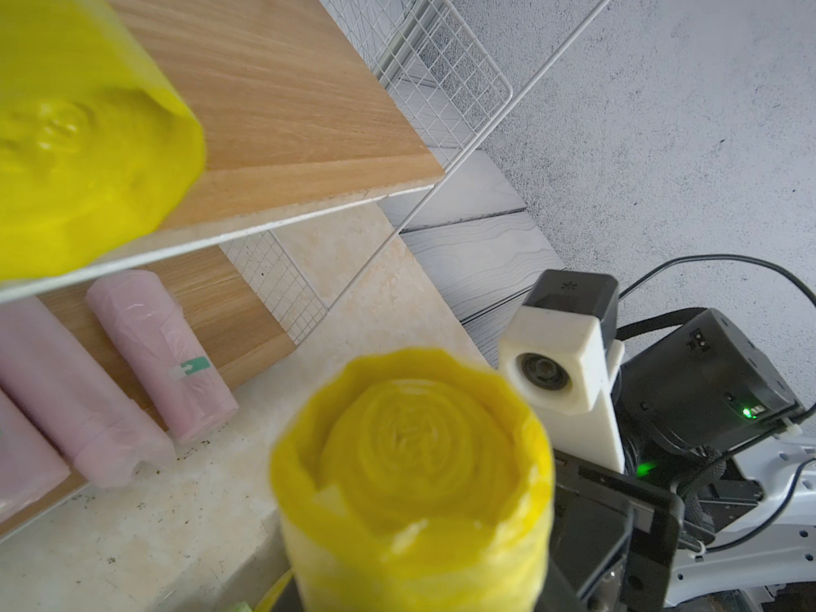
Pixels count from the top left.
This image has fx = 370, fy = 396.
jaw tips to the smooth light-brown wooden board @ (246, 342) forward along the gripper's axis (mm) ... 266
tool tip to the pink roll @ (106, 434) (mm) ... 229
the smooth light-brown wooden board @ (246, 342) left-right relation to gripper ... left
